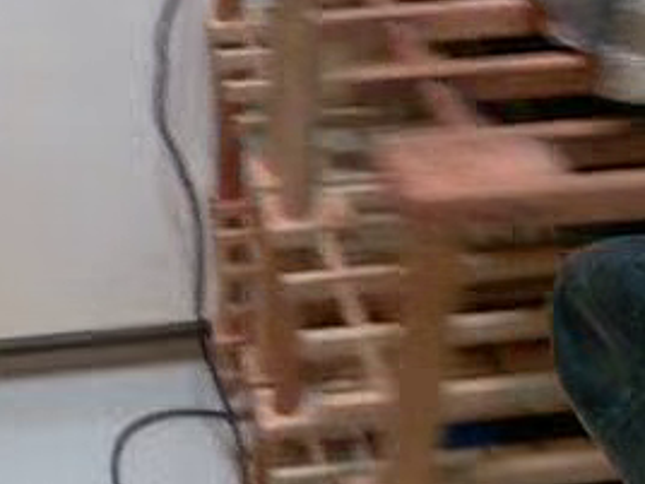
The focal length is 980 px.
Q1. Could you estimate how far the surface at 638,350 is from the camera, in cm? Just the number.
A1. 9.3

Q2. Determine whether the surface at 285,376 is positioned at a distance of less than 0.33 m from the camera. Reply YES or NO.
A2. NO

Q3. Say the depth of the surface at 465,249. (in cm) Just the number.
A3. 33.1

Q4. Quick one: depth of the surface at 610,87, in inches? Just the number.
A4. 12.5

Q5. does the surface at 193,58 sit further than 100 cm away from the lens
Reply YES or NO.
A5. NO

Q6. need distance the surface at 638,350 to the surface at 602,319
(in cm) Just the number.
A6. 0.6

